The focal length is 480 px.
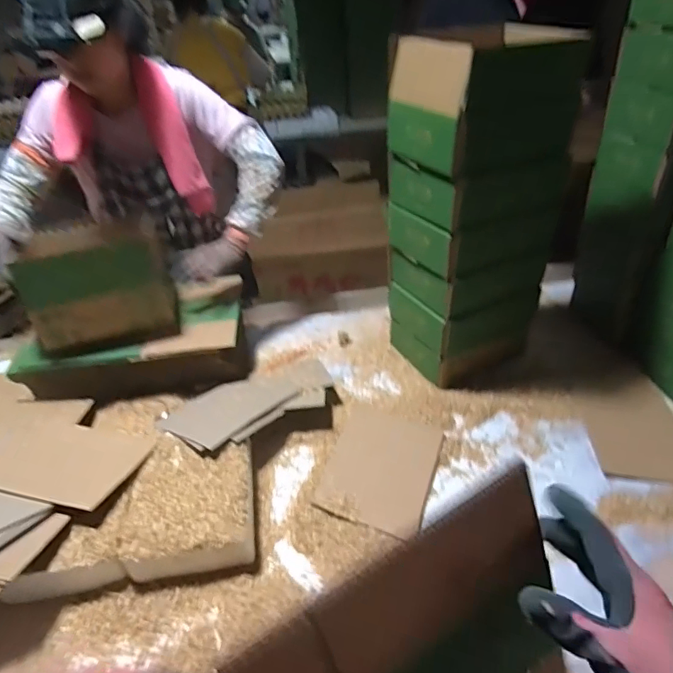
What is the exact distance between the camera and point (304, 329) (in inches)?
50.19

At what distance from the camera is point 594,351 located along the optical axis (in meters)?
1.195

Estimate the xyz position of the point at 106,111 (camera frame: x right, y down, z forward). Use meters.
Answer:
(-0.513, -0.502, 1.076)

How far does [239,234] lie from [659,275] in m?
0.908

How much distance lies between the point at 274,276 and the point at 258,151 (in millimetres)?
977

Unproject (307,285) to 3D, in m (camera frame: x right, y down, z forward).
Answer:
(-0.128, -0.224, 2.100)

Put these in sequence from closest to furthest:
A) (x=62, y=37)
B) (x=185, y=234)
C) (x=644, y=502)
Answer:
(x=644, y=502), (x=62, y=37), (x=185, y=234)

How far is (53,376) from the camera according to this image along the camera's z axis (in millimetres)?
983

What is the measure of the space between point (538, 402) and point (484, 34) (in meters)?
0.750

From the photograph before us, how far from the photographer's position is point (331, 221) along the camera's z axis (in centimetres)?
204.1

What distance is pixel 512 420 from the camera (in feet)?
3.200

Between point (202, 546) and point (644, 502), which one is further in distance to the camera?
point (644, 502)

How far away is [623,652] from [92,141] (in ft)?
4.180

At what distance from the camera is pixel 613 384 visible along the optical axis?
3.485 ft

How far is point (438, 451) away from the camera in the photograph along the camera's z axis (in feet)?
2.983

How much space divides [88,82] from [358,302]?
844 mm

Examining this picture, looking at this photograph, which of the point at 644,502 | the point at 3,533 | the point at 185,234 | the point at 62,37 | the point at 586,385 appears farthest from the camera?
the point at 185,234

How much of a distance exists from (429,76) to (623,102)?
482 millimetres

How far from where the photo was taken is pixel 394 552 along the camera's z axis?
31.1cm

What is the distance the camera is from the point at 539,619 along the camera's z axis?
301 mm

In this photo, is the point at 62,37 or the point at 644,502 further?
the point at 62,37

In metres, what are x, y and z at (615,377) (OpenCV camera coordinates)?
(0.630, 0.093, 1.085)

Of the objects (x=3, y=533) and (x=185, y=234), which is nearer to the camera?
(x=3, y=533)
